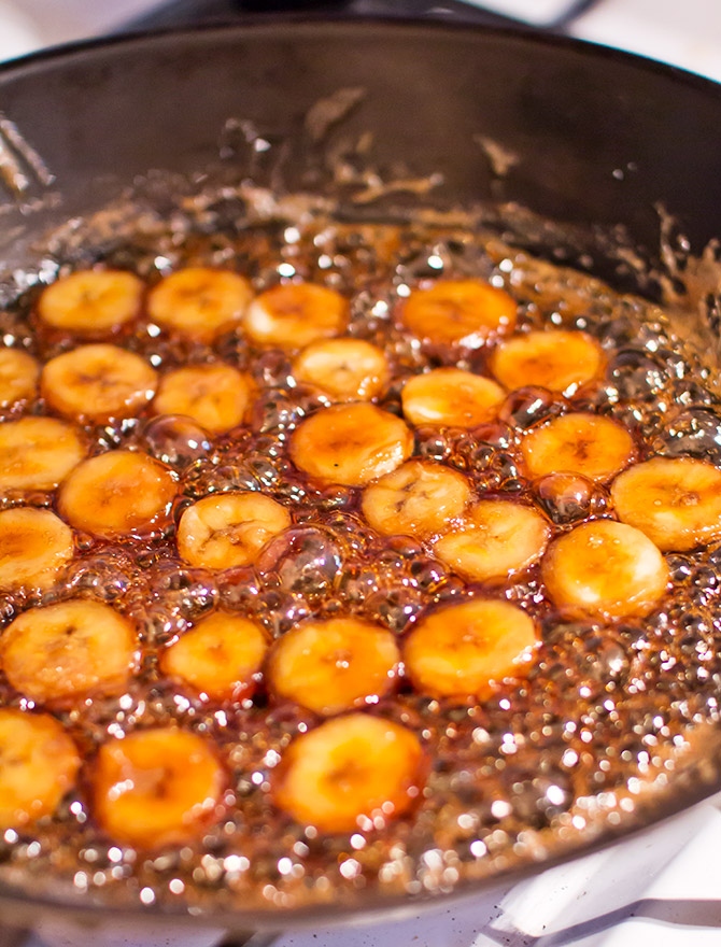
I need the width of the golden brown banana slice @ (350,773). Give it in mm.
About 31 mm.
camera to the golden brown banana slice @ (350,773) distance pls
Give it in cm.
About 30.3 cm.
